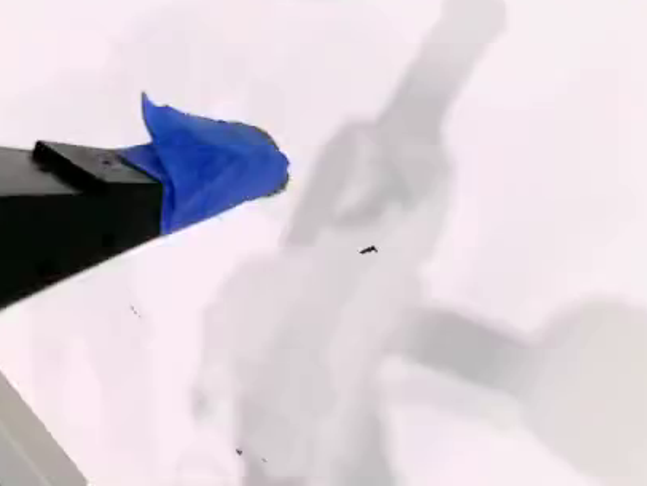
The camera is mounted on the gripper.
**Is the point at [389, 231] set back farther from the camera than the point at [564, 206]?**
yep

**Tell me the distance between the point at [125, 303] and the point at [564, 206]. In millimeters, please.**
142

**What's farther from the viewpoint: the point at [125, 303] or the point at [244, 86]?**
point at [125, 303]

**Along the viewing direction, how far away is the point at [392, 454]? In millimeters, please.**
156

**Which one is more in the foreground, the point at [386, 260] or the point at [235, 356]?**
point at [386, 260]

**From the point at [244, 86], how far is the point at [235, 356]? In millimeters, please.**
77

